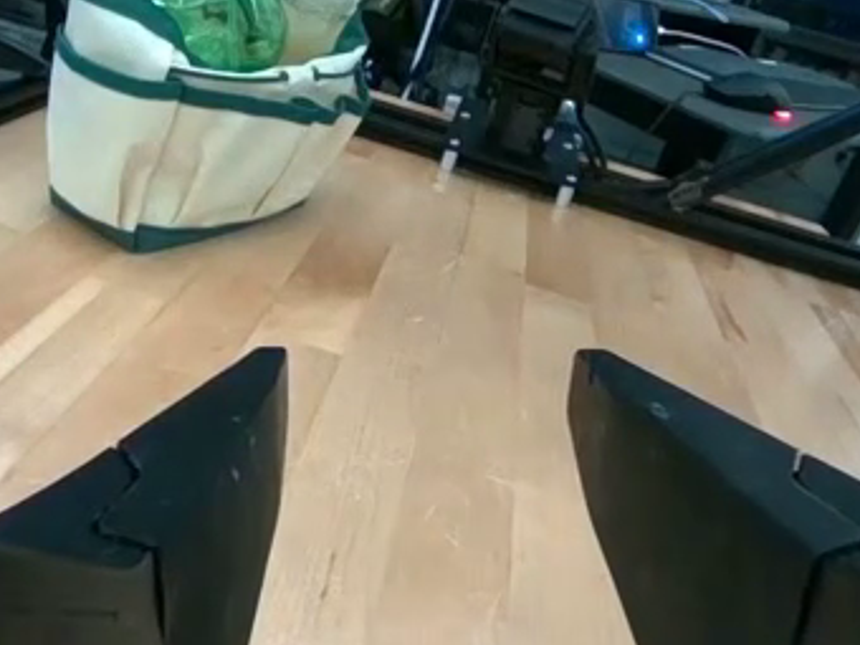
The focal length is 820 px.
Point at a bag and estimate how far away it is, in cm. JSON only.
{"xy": [196, 147], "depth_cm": 44.8}
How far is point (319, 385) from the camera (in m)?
0.40
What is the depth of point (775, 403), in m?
0.50
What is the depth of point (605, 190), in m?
0.76
